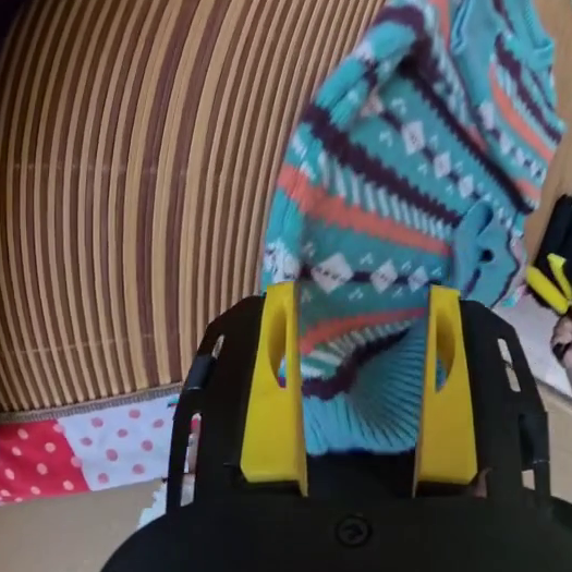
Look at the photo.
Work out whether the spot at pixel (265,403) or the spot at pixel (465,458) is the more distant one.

the spot at pixel (265,403)

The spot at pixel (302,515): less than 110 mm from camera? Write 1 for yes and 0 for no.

1

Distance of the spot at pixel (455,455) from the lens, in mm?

~56 mm

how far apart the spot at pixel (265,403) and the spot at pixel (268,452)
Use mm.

~14 mm

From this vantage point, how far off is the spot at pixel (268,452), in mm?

~67 mm

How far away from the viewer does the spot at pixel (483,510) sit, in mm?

~40 mm

